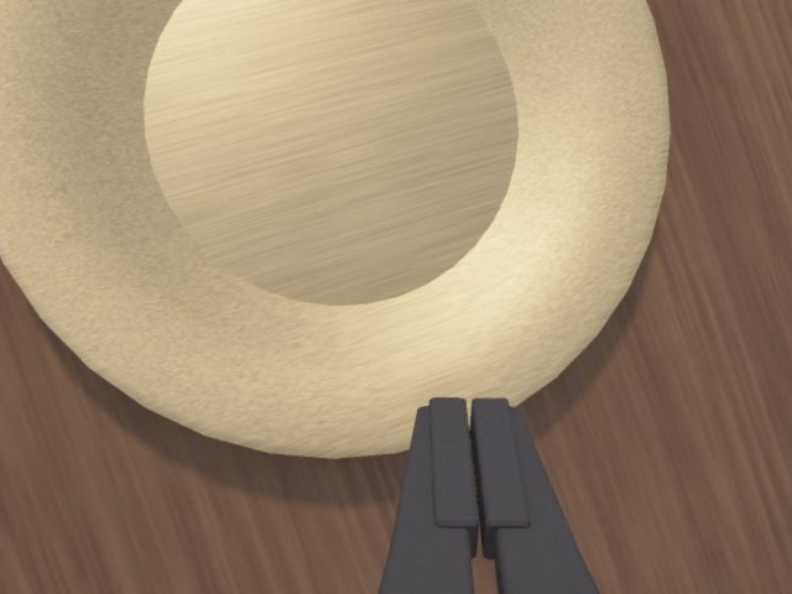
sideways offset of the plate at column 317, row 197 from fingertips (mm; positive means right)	-40
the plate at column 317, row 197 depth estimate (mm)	246
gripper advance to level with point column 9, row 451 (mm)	81
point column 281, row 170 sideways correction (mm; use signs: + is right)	-52
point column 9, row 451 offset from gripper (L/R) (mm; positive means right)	-135
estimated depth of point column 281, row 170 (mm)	245
